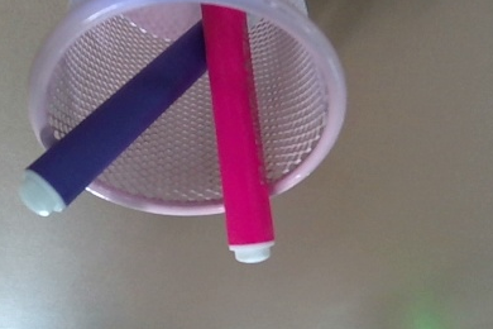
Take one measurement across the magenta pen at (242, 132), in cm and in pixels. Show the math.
Physical size ≈ 1.3 cm
Edge pixels: (215, 136), (258, 131)
Apparent size = √((258 − 215)² + (136 − 131)²) = 43 px
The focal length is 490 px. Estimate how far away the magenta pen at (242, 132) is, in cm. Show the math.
Distance from the camera = focal length × physical size / apparent size = 490 × 1.3 / 43 = 14.8 cm
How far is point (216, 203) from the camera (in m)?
0.17
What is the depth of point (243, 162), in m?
0.14
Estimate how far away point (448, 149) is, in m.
0.29
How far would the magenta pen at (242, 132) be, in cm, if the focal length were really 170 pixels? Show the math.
Distance from the camera = focal length × physical size / apparent size = 170 × 1.3 / 43 = 5.1 cm
